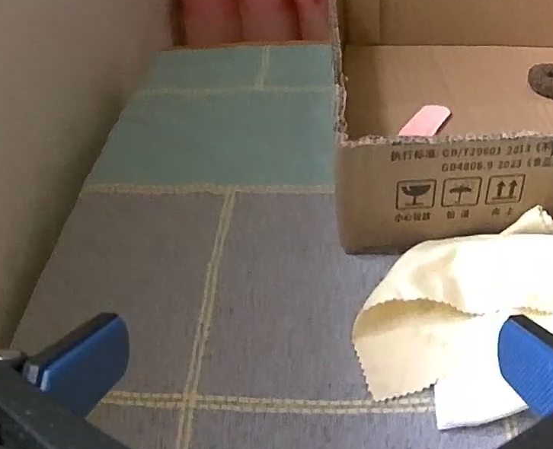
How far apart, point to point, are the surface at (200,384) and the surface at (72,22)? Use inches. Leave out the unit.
12.1
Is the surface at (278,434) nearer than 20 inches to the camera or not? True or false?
true
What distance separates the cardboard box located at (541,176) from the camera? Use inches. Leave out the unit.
10.8
